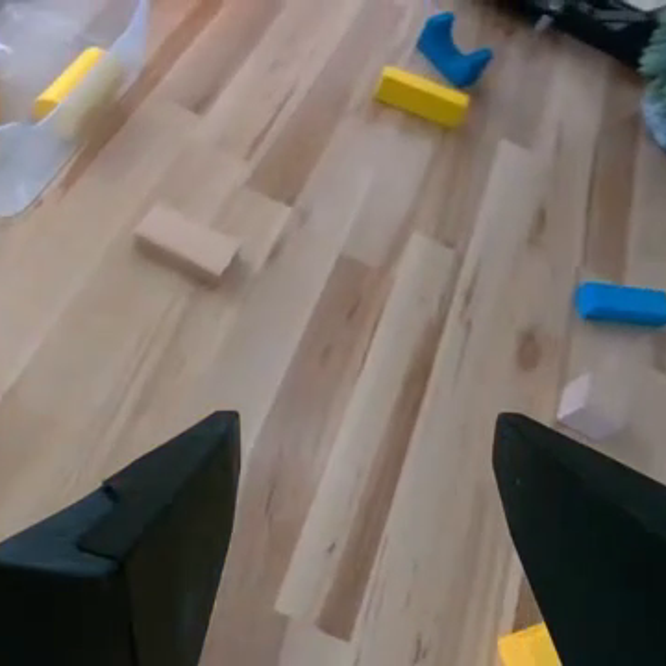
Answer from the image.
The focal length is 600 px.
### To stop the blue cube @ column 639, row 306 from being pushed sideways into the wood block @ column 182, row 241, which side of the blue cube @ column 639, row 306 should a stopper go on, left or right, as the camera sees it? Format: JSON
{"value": "left"}

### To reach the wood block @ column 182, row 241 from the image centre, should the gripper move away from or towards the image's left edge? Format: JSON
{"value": "towards"}

